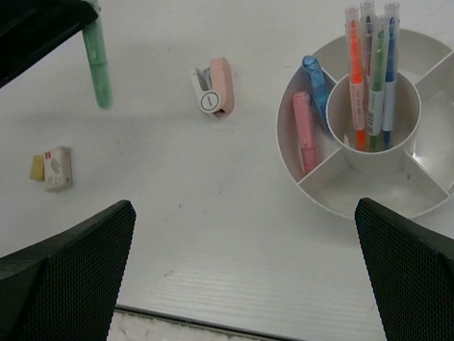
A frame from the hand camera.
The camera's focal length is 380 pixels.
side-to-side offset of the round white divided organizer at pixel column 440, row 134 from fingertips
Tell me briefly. From here, 15.9 cm to the right.
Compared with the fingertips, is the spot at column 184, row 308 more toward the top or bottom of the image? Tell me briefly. The spot at column 184, row 308 is nearer the bottom of the image than the fingertips.
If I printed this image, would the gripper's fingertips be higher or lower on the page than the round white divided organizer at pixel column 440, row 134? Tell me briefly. The gripper's fingertips are lower in the image.
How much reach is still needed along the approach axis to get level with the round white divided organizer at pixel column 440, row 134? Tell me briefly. Approx. 12.9 cm.
